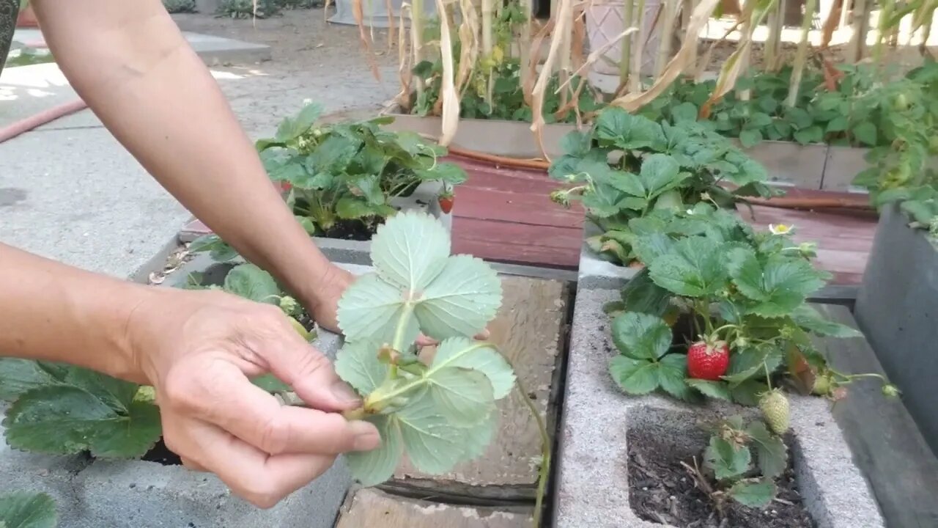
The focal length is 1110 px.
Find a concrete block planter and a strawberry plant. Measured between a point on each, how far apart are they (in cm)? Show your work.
Concrete block planter: pixel (678, 424), depth ≈ 75.5 cm
Strawberry plant: pixel (721, 313), depth ≈ 78.2 cm
Offset in the image plane ≈ 8.3 cm
Depth offset = 78.2 - 75.5 = 2.7 cm
Total distance = √(offset in the image plane² + depth offset²) = √(8.3² + 2.7²) = 8.7 cm
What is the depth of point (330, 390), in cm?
58.7
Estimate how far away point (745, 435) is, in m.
0.724
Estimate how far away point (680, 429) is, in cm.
75.7
